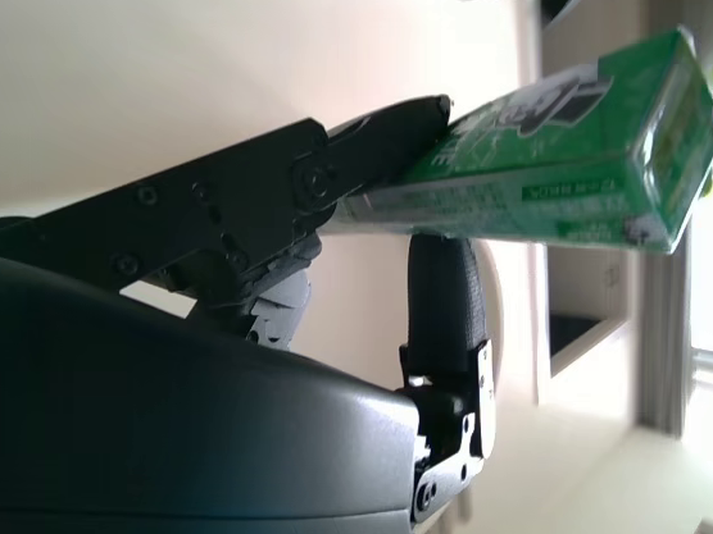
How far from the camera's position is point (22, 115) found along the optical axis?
1.090 feet

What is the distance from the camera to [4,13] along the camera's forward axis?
0.323 meters

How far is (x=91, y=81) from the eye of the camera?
0.352 m

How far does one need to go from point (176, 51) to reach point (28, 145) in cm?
12.2

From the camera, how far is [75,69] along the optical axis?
1.136ft

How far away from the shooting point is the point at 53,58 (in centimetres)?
33.9

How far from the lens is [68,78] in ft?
1.131

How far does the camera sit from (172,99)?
383mm

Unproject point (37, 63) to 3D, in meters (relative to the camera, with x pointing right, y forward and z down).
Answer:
(-0.205, 0.335, -0.132)

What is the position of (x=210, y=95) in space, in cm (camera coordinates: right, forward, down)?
(-11.3, 40.1, -13.5)

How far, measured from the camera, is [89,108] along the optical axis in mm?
352

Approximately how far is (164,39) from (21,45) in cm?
9.0

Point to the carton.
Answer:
[566, 153]

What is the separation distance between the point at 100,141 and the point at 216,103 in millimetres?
91
